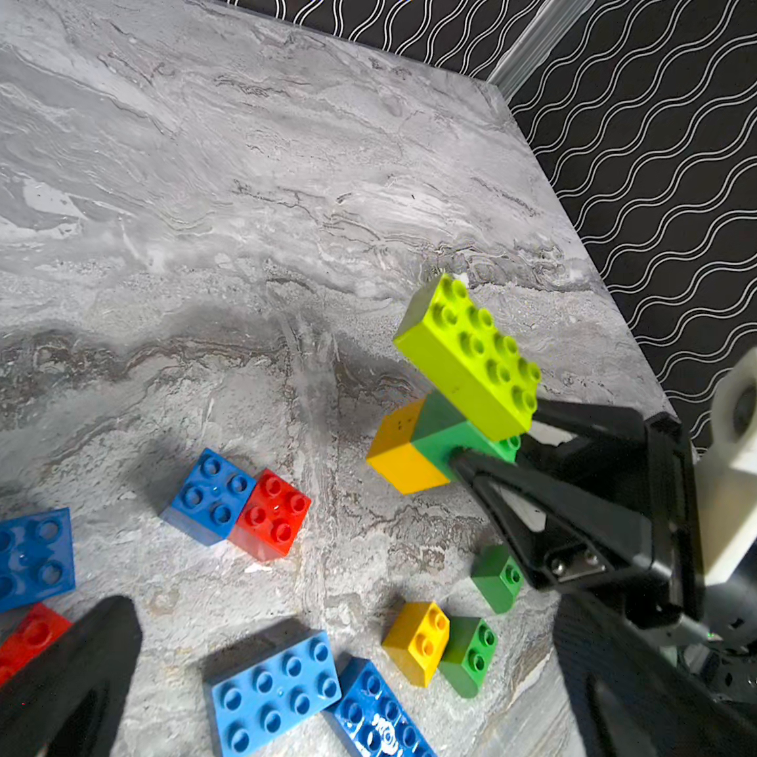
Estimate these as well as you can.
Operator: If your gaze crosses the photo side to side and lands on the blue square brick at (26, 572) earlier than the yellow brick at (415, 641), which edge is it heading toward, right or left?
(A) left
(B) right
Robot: (B) right
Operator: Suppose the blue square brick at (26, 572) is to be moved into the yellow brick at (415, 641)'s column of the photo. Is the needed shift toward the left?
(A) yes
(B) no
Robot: (B) no
